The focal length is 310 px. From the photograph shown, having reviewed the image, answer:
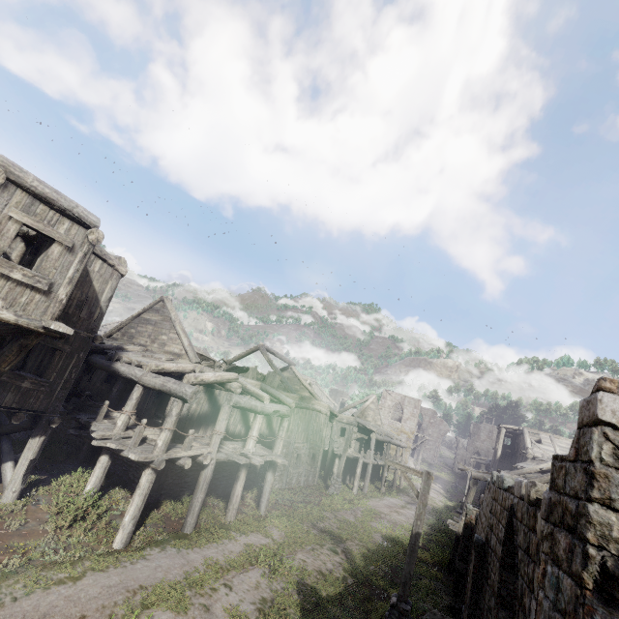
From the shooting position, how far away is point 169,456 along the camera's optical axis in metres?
10.2

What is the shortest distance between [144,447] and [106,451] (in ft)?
4.72

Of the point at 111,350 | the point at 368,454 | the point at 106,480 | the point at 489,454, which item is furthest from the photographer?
the point at 489,454

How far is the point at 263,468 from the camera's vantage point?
2330cm

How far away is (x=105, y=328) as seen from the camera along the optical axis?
5612 centimetres

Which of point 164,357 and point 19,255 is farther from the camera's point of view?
point 164,357

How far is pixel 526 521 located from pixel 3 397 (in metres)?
13.4

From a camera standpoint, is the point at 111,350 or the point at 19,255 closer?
the point at 19,255

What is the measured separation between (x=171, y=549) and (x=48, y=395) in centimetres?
626

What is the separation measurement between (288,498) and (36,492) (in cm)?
1221

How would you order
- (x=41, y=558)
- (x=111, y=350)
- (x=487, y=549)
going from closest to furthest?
(x=41, y=558), (x=487, y=549), (x=111, y=350)

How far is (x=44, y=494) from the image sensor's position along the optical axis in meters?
10.5

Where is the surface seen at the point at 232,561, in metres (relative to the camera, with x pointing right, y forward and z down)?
(-2.47, 9.95, 8.10)

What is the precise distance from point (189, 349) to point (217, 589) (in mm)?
9165

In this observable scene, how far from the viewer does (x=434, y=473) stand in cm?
5491

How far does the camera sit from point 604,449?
302 cm

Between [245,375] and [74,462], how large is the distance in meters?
9.04

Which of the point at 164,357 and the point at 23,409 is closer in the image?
the point at 23,409

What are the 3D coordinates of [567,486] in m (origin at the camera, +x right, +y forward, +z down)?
(2.89, 3.47, 1.99)

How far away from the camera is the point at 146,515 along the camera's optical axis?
36.7ft

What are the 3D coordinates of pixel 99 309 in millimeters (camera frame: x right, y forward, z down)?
(-7439, 10945, -17)

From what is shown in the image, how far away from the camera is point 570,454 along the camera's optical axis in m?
3.58

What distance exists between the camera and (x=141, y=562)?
27.9 feet
